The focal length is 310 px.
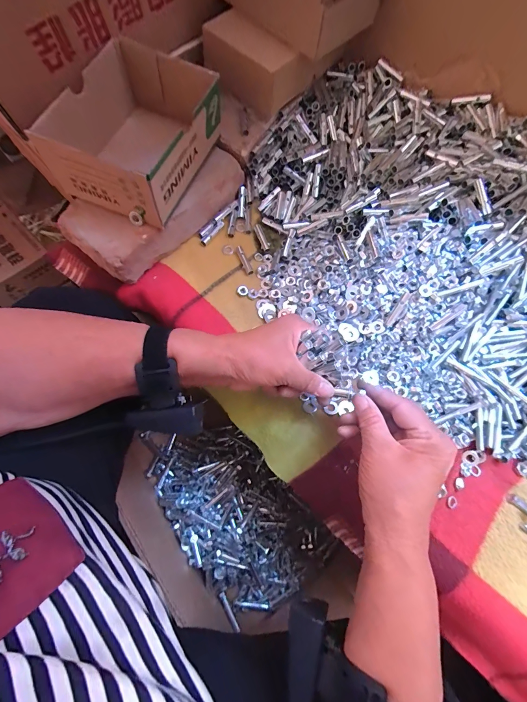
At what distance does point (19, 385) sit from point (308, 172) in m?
0.43

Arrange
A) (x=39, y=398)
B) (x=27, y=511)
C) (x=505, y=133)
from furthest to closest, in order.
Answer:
(x=505, y=133)
(x=39, y=398)
(x=27, y=511)

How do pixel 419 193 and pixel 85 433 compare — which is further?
pixel 419 193

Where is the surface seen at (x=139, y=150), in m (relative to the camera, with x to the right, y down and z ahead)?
(-0.183, -0.296, 0.456)

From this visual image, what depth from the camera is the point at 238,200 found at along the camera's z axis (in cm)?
45.2

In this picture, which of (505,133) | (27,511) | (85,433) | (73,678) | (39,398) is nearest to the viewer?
(73,678)

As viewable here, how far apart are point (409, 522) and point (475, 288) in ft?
0.90

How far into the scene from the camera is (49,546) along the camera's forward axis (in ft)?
0.75

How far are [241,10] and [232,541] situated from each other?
29.03 inches

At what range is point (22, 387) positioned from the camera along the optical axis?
0.842 feet

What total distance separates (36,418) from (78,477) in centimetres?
7.7

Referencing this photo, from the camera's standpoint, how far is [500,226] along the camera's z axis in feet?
1.19

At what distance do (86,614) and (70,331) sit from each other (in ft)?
0.71

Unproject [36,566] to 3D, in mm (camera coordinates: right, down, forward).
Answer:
(-157, 150, 214)

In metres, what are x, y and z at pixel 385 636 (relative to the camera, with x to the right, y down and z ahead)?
(0.079, 0.185, 0.200)

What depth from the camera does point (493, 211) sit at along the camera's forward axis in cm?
36.6

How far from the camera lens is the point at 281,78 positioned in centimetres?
39.1

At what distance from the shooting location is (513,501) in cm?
32.5

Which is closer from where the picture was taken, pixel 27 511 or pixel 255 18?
pixel 27 511

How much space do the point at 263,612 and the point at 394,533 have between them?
40.5cm

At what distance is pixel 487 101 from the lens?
15.54 inches

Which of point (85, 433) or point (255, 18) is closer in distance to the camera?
point (85, 433)

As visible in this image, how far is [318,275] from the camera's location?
397 millimetres
